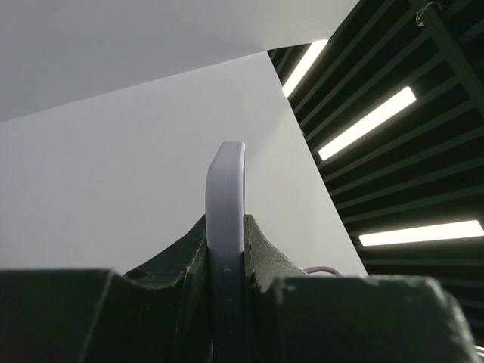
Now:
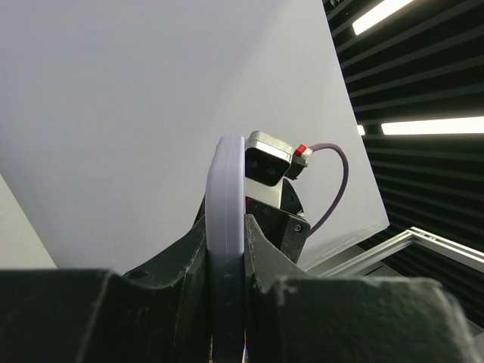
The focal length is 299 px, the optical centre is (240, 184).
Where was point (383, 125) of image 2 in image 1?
[361, 236]
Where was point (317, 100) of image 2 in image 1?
[308, 210]
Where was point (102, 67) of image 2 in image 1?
[113, 184]
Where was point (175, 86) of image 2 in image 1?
[179, 200]
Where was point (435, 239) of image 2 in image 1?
hidden
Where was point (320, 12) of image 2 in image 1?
[301, 139]
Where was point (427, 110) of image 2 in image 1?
[399, 221]
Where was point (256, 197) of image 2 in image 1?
hidden
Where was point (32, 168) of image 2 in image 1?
hidden
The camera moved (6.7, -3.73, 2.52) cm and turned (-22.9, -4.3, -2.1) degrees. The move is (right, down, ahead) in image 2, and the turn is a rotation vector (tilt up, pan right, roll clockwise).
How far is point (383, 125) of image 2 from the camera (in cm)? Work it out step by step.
Match in image 1: (361, 236)
Lens distortion: small
Corrected for the turn = (361, 236) rotated by (22.9, 4.3, 2.1) degrees = (390, 120)
Parallax in x = 390 − 383 = 7 px, too small to triangulate
Estimated depth ≈ 269.2 cm
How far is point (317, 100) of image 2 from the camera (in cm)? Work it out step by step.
Match in image 1: (308, 210)
Lens distortion: small
Corrected for the turn = (308, 210) rotated by (22.9, 4.3, 2.1) degrees = (337, 90)
Parallax in x = 337 − 317 = 20 px
Pixels from centre = 337 − 240 = 97 px
Depth = (focal length × move right − pixels from centre × move ahead) ÷ parallax = (299 × 6.7 − 97 × 2.52) ÷ 20 = (2003.3 − 244.44) ÷ 20 = 1758.86 ÷ 20 = 87.9 cm
